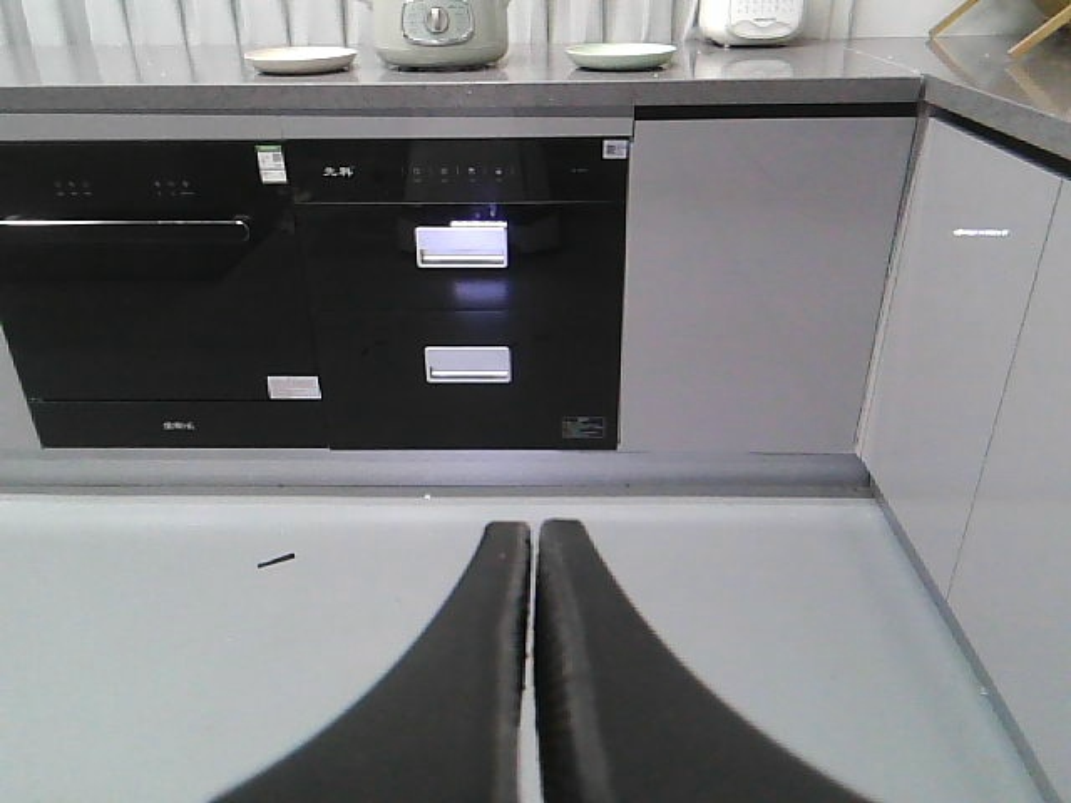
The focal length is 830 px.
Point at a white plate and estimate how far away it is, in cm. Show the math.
Pixel: (641, 54)
Endpoints: (571, 56), (670, 56)
Size in the image = 670 - 571 = 99 px
Physical size ~ 16.9 cm
Distance = focal length * physical size / size in the image = 830 * 16.9 / 99 = 141.7 cm
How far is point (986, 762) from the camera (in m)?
1.12
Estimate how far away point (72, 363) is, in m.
1.58
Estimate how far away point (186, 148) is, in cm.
141.3
